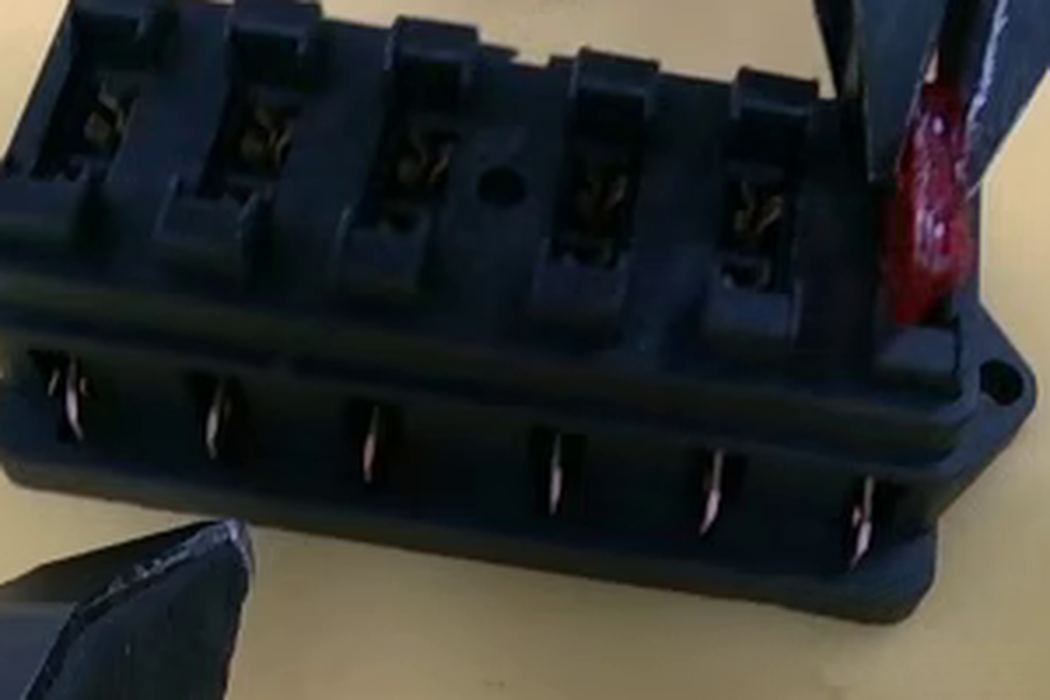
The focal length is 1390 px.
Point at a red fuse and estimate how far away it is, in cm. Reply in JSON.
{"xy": [925, 232], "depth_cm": 11.5}
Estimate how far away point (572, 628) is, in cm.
13.7
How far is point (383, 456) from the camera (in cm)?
13.2
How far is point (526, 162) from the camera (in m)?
0.127
